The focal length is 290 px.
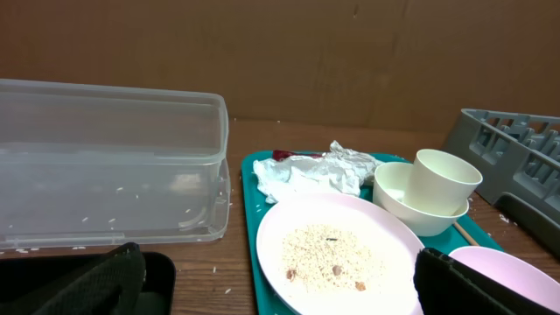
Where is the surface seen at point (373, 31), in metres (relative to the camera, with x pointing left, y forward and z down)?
(-0.182, 0.560, -0.250)

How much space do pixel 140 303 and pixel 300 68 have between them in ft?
1.591

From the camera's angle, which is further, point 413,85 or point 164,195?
point 413,85

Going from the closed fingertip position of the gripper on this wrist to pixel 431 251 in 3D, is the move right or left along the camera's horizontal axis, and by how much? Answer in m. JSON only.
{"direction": "right", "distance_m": 0.048}

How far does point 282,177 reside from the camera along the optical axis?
0.403 m

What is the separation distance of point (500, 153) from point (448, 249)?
0.698ft

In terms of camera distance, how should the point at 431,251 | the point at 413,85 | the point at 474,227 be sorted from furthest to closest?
1. the point at 413,85
2. the point at 474,227
3. the point at 431,251

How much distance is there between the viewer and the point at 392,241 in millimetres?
331

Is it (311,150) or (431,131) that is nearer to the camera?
(311,150)

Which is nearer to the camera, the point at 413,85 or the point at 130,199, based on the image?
the point at 130,199

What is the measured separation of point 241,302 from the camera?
258 mm

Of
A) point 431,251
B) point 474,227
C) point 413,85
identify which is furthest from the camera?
point 413,85

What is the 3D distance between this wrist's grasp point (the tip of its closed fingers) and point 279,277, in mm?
194

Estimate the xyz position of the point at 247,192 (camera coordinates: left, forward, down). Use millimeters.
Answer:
(45, 376, 46)

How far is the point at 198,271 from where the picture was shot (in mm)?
278

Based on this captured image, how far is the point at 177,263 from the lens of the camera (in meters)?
0.283

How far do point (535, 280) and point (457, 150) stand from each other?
0.306m

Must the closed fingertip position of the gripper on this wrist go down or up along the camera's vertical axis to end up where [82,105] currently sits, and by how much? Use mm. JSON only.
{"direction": "up", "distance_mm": 107}

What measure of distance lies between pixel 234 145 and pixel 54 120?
0.860 feet

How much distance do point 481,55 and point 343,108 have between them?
0.325m

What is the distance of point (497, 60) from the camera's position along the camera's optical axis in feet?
2.087

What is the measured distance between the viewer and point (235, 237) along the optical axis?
323mm

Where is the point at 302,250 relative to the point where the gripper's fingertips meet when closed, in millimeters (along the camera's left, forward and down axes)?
(-24, 210, 66)

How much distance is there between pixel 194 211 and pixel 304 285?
0.139 meters

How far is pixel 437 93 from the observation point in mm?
656

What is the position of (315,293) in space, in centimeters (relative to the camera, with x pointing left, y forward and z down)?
(-3.2, 26.4, 12.6)

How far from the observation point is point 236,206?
367 millimetres
